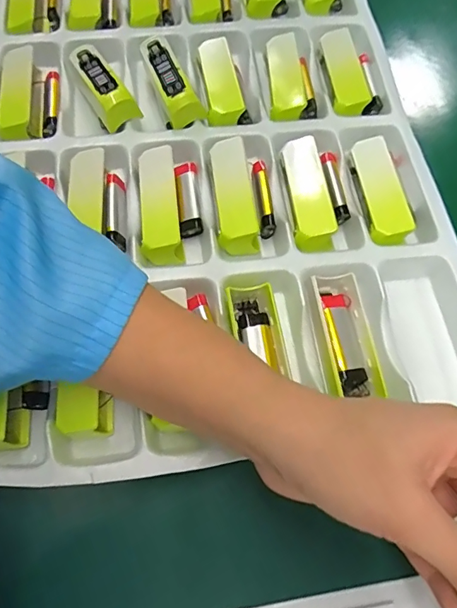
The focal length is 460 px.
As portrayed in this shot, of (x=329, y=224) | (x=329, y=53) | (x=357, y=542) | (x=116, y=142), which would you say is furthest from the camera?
(x=329, y=53)

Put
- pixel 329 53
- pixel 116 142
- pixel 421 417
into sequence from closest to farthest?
pixel 421 417, pixel 116 142, pixel 329 53

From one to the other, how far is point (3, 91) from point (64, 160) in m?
0.08

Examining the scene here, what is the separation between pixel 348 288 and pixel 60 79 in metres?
0.27

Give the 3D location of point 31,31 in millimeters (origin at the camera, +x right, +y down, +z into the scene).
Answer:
(-158, -218, 366)

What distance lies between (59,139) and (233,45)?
168 millimetres

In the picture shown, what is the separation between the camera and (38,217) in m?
0.21

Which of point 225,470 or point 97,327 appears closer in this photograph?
point 97,327

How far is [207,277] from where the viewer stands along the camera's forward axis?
0.29 meters

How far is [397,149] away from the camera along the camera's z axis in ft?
1.13

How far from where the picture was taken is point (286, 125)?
0.34 m

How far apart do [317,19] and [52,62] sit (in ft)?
0.72

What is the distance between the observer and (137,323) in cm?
20.5

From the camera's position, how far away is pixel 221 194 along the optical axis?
310mm

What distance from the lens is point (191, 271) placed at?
0.29m

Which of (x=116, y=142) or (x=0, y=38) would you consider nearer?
(x=116, y=142)

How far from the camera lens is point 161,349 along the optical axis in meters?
0.20

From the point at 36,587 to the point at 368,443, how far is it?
18.5cm

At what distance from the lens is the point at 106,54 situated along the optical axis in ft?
1.24

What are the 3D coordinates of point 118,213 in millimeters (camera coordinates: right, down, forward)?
(-74, -62, 313)

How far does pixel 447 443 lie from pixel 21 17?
42.1 cm

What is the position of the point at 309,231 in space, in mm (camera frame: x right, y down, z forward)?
(52, -47, 298)

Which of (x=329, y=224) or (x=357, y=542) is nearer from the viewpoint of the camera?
(x=357, y=542)
